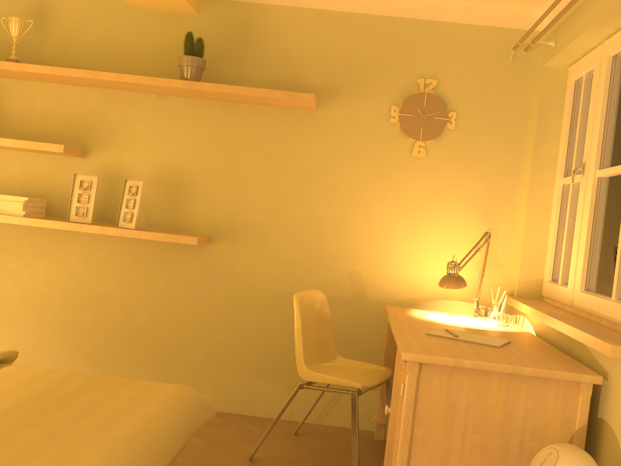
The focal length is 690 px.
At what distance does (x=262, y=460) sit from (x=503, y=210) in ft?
6.04

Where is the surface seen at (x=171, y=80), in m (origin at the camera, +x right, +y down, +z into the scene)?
(-0.72, -0.79, 3.60)

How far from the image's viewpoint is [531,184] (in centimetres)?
374

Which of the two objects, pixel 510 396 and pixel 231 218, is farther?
pixel 231 218

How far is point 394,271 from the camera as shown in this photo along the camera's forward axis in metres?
3.84

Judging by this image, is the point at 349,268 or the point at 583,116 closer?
the point at 583,116

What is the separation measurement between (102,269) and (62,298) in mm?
285

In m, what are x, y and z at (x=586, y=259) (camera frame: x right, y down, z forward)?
(1.24, 0.12, 3.10)

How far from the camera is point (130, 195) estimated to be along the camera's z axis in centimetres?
374

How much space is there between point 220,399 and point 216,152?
54.7 inches

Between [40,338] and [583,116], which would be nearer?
[583,116]

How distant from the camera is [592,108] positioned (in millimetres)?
3219

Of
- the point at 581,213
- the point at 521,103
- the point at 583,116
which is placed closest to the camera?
the point at 581,213

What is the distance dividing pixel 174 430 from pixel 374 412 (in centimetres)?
174

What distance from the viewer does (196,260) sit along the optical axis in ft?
12.8

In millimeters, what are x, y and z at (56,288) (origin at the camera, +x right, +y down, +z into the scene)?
(-1443, 318, 3964)

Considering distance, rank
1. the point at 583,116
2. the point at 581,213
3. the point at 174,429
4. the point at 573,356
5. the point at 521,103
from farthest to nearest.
1. the point at 521,103
2. the point at 583,116
3. the point at 581,213
4. the point at 573,356
5. the point at 174,429

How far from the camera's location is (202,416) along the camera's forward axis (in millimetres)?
2736

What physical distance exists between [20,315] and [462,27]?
9.72 feet

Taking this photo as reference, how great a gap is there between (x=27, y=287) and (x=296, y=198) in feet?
5.30

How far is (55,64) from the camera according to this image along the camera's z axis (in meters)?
3.95

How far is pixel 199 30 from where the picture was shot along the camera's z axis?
3.90m

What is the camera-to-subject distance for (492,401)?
2376mm
